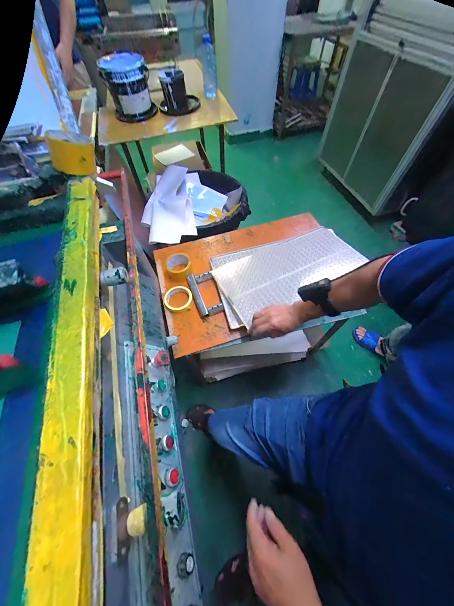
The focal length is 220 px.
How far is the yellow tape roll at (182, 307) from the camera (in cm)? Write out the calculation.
Edges: (162, 299), (192, 299)
Physical size: about 10.4 cm
Apparent size = 192 - 162 = 30 px
Depth = focal length * physical size / apparent size = 220 * 10.4 / 30 = 76.3 cm
